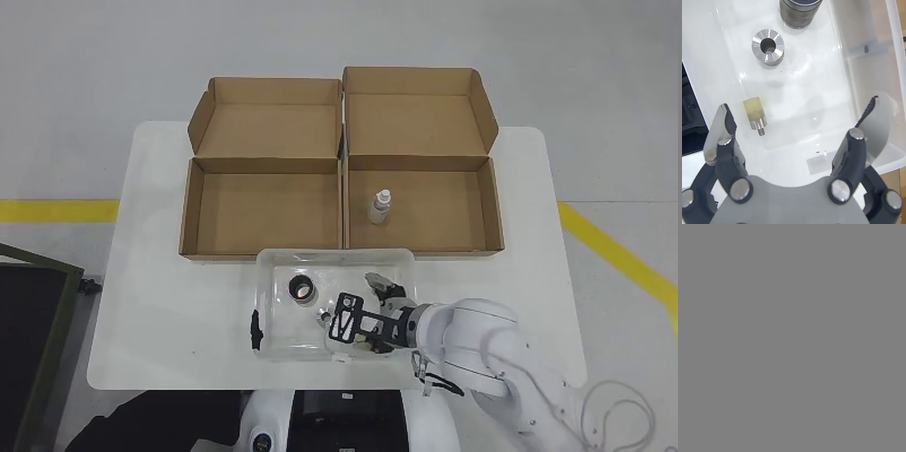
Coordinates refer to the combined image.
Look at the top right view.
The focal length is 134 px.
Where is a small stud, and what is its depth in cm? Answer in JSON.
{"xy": [754, 114], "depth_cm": 20.9}
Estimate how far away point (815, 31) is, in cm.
20.6
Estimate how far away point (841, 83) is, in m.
0.22
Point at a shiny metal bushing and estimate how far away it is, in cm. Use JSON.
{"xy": [767, 46], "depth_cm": 16.9}
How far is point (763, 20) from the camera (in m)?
0.20
